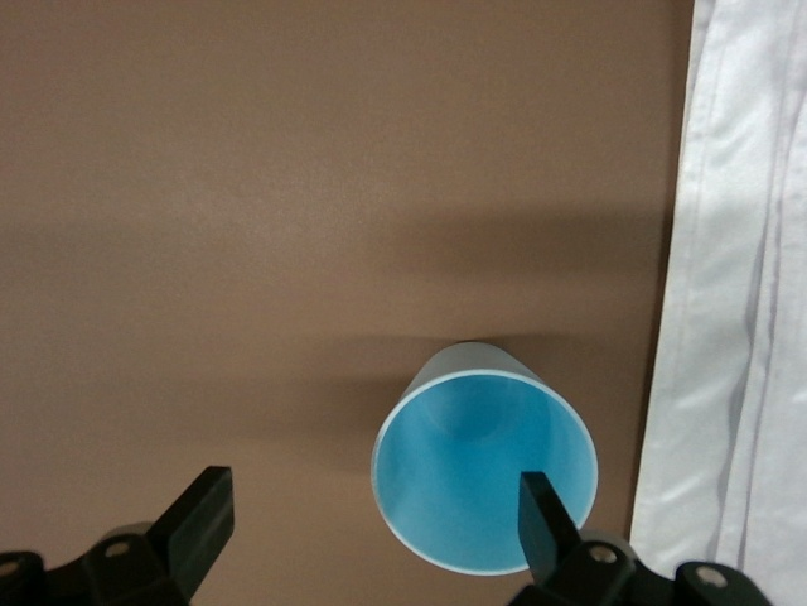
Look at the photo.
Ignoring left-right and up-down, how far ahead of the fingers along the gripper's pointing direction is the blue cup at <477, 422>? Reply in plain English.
The remaining forward travel before the fingers are even with the blue cup at <477, 422> is 8.6 cm.
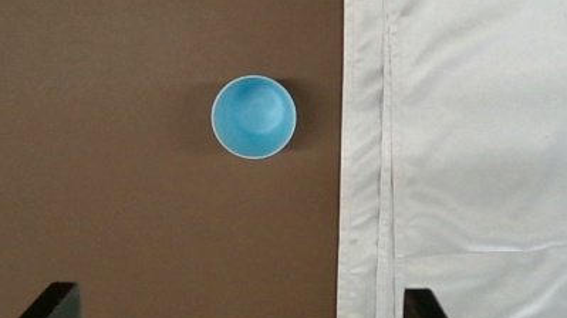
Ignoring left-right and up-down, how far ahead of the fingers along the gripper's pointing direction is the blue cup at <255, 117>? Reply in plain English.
The remaining forward travel before the fingers are even with the blue cup at <255, 117> is 42.2 cm.
